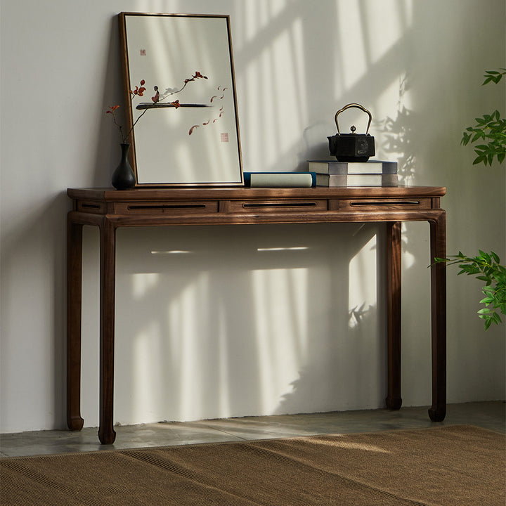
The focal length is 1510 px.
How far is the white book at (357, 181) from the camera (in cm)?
682.7
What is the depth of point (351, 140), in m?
6.961
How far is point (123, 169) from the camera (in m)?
6.212
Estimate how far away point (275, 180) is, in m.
6.609
